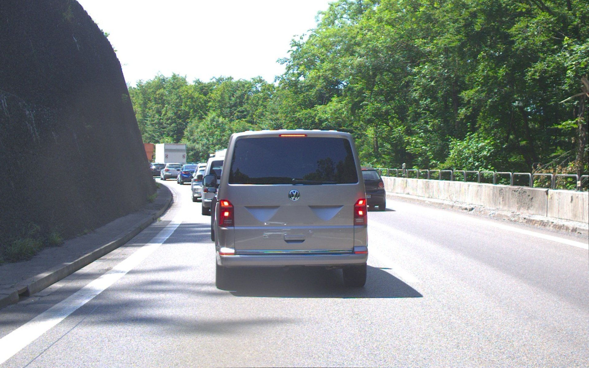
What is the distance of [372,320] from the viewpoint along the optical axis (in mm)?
10314

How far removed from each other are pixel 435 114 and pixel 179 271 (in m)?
44.2

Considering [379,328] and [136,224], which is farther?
[136,224]

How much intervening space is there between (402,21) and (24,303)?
1909 inches

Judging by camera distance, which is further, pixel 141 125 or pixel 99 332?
pixel 141 125

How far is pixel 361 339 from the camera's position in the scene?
9158mm

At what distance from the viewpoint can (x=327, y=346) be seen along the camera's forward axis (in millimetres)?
8830

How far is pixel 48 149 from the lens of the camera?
63.7 ft

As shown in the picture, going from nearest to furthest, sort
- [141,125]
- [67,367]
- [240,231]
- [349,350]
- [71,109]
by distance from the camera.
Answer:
1. [67,367]
2. [349,350]
3. [240,231]
4. [71,109]
5. [141,125]

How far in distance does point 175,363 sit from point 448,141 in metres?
49.3

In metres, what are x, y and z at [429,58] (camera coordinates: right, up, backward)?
(8.90, 7.87, -68.34)

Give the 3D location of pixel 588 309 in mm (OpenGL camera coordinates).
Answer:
(3161, -1371, -11226)

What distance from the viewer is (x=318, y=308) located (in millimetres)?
11332

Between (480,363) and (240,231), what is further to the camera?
(240,231)

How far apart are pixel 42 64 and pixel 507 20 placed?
83.2ft

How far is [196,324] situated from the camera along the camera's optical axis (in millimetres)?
9868

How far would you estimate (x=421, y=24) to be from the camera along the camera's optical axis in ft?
199

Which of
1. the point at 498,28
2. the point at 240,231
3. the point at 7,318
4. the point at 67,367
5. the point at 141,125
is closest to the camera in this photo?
the point at 67,367

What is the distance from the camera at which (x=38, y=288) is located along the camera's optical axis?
12.5m

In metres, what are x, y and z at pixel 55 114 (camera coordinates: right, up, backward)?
(-4.77, 1.31, -21.18)

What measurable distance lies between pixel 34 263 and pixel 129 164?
688 inches

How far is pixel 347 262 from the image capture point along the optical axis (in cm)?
1194

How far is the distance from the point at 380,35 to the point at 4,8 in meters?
45.1
